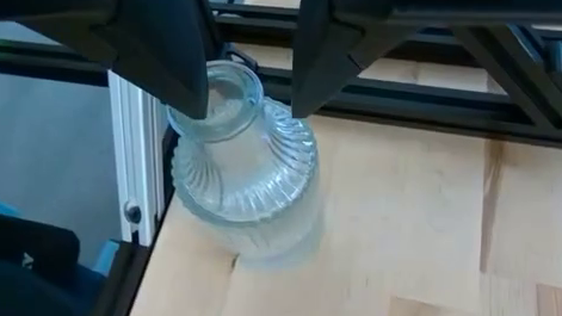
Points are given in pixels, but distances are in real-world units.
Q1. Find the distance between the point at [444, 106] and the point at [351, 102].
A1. 2.2 in.

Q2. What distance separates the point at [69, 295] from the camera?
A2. 9.0 in.

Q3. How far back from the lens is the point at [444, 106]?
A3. 9.2 in.

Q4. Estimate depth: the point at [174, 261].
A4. 9.0 in.

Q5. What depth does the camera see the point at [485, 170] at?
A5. 9.1 in.

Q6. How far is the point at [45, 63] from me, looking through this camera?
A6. 11.8 in.

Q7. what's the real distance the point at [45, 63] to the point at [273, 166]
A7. 9.9 in.

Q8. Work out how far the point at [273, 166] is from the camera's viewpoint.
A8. 5.7 in.

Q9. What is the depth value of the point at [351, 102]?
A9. 9.7 in.

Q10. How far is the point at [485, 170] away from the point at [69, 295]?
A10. 10.3 in.

